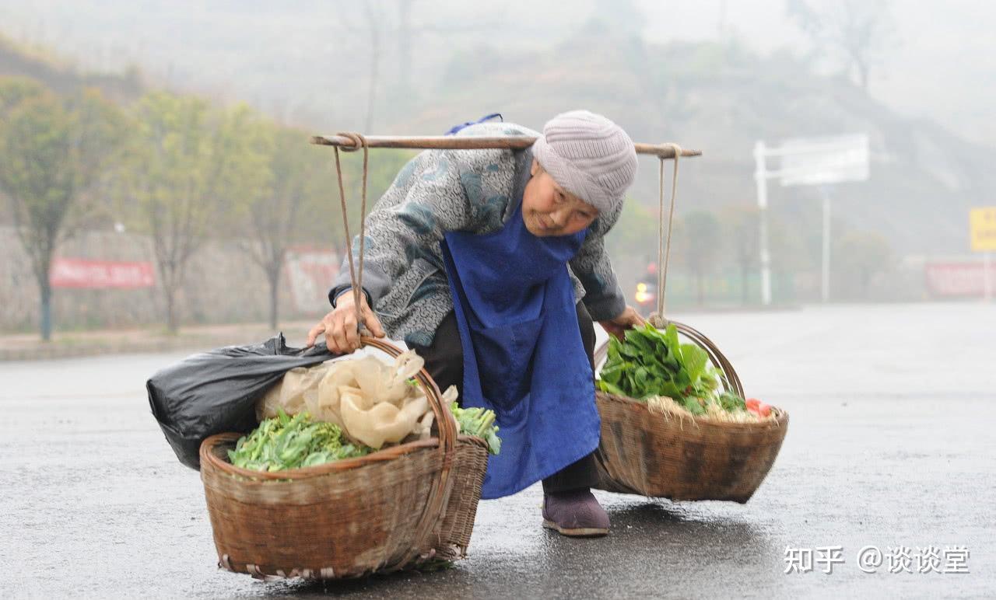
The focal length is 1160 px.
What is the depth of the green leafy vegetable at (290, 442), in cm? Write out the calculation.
Edge pixels: (233, 464), (361, 444)
True size ≈ 33.5 cm
Size in the image = √((361 - 233)² + (464 - 444)²) = 130 px
Distance from the camera = focal length · true size / size in the image = 1160 · 33.5 / 130 = 298.9 cm
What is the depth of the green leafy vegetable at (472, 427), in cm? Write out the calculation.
Edge pixels: (450, 408), (501, 442)
True size ≈ 17.4 cm
Size in the image = √((501 - 450)² + (442 - 408)²) = 61 px
Distance from the camera = focal length · true size / size in the image = 1160 · 17.4 / 61 = 330.9 cm
